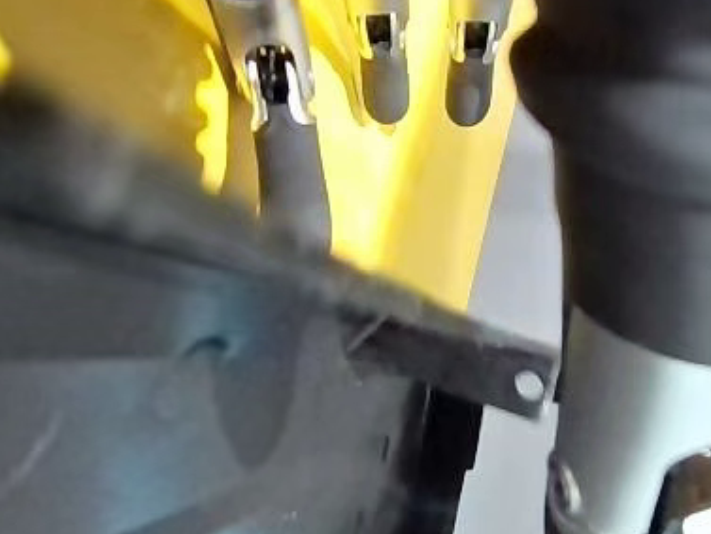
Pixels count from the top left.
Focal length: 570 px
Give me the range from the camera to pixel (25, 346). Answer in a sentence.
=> I'd say 0.107 metres.
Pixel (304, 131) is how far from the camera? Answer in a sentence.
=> Pixel (304, 131) sits about 0.150 metres away.
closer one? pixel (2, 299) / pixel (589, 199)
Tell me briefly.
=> Going with pixel (589, 199).
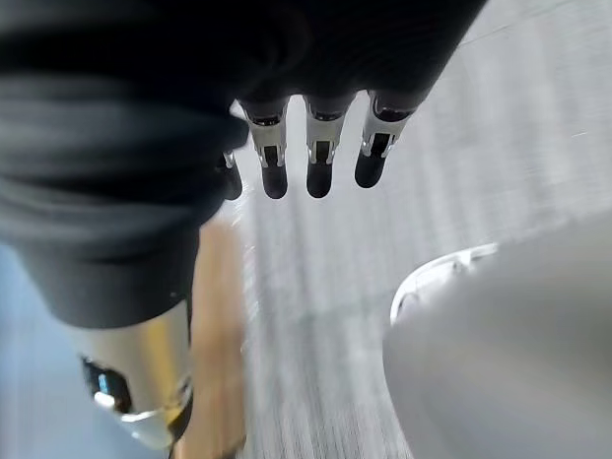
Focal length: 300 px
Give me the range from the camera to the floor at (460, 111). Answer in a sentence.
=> I'd say 0.560 metres.
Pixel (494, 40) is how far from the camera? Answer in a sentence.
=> Pixel (494, 40) sits about 0.549 metres away.
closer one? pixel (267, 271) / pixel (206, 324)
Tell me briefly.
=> Going with pixel (206, 324).
